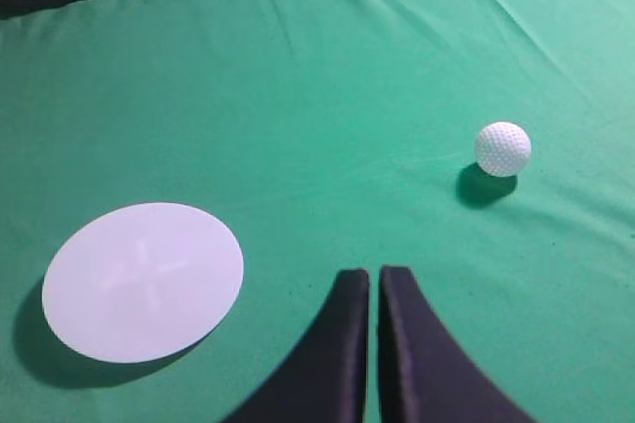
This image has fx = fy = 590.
Judged by actual dimensions rather than image size, the smaller of the ball and the round white plate near column 148, row 276 is the ball.
If the robot picked up the round white plate near column 148, row 276, it would carry it to the ball by moving it to the right in the frame.
Vertical direction of the round white plate near column 148, row 276 from the ball in the frame: down
